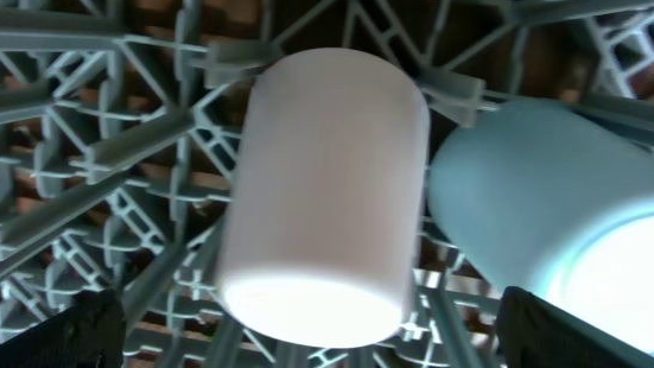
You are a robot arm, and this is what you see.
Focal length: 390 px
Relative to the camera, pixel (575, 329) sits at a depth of 73 mm.
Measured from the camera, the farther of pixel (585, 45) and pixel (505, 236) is pixel (585, 45).
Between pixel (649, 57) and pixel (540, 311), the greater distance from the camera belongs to pixel (649, 57).
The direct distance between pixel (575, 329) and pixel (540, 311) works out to 9 mm.
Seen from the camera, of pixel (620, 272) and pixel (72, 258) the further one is pixel (72, 258).
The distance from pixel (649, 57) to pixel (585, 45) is 24 mm.
